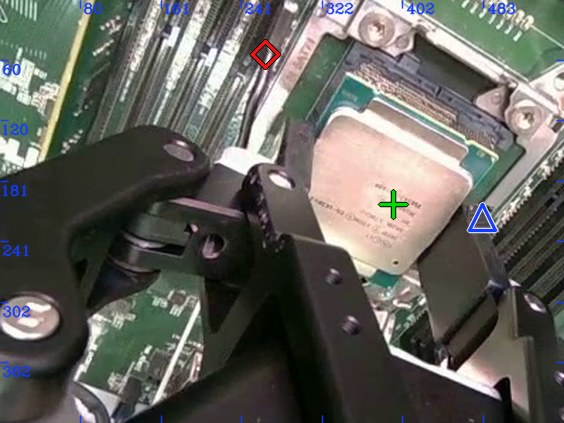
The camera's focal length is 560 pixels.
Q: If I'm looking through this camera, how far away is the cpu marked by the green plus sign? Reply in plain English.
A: 14.6 cm or so.
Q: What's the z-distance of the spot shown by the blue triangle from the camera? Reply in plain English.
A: Roughly 14.4 cm.
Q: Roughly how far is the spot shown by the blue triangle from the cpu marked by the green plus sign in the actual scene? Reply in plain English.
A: I get 2.4 cm.
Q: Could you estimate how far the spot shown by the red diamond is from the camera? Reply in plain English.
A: About 14.5 cm.
